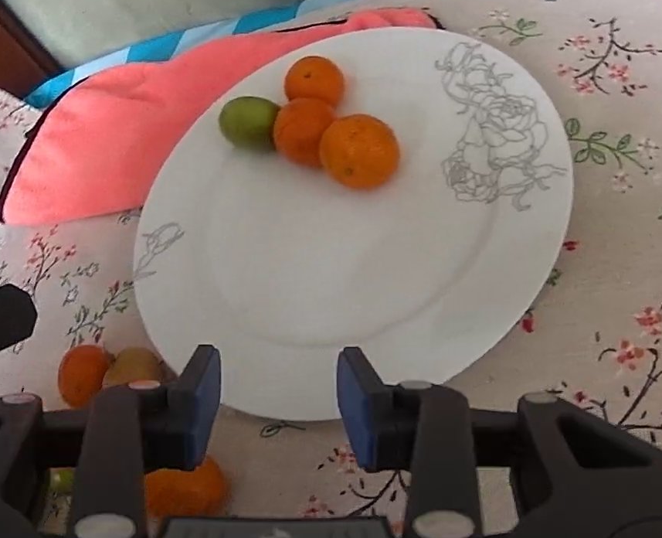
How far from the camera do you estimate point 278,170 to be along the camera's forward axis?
0.918ft

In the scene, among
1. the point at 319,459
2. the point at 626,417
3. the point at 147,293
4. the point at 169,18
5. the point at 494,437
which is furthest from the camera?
the point at 169,18

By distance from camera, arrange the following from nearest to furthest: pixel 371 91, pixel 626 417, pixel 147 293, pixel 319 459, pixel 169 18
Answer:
pixel 626 417 → pixel 319 459 → pixel 147 293 → pixel 371 91 → pixel 169 18

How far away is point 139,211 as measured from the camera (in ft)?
1.060

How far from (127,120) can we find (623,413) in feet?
0.998

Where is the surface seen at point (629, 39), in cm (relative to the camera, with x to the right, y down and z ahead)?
(15.3, -11.0, 24.5)

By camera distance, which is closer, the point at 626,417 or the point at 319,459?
the point at 626,417

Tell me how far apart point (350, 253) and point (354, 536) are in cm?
18.7

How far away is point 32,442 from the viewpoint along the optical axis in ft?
0.252

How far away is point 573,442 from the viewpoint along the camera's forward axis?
83mm

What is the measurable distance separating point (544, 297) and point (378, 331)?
0.064 metres

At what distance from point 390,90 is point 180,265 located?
134 millimetres

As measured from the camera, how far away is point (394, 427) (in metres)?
0.097

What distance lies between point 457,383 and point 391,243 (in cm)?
6.6

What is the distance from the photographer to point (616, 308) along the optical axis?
0.628 ft

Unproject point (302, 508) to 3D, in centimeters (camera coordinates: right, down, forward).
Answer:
(-0.9, 8.7, 19.7)

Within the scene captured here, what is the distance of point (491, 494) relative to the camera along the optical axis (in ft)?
0.541

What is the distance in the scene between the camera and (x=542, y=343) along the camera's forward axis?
19.7cm

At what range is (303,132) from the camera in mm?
255

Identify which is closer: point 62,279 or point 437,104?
point 437,104

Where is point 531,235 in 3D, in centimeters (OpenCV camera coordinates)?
(7.5, -1.2, 20.5)

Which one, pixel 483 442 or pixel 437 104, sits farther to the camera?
pixel 437 104

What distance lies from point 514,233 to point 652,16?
0.157 m
